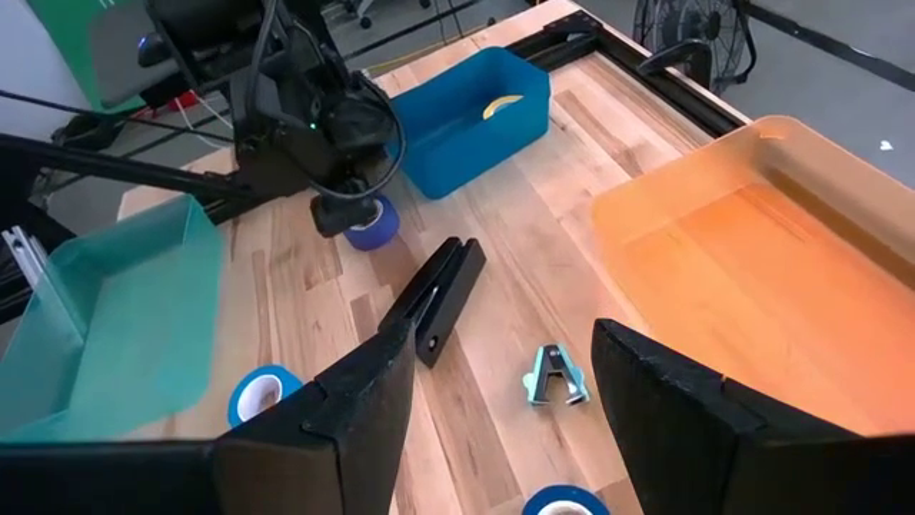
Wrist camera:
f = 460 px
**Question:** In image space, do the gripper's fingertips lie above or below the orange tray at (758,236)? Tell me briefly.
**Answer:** The gripper's fingertips appear below the orange tray at (758,236) in the camera image.

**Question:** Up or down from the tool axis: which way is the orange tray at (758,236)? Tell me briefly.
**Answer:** You'd move down.

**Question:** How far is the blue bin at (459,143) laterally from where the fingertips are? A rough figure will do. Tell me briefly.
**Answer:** My estimate is 2 centimeters to the left.

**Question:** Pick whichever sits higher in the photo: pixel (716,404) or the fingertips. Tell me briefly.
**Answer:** In the photo, the fingertips appear higher than pixel (716,404).

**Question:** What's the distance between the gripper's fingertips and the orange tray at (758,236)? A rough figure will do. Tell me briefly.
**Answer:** I'd put it at 37 centimeters.

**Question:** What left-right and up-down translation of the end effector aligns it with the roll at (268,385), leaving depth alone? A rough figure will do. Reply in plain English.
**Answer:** 19 centimeters to the left and 19 centimeters down to line up with the roll at (268,385).

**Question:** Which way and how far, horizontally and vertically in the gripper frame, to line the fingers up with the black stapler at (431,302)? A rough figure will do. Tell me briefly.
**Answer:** Move 4 centimeters to the left and 12 centimeters down.

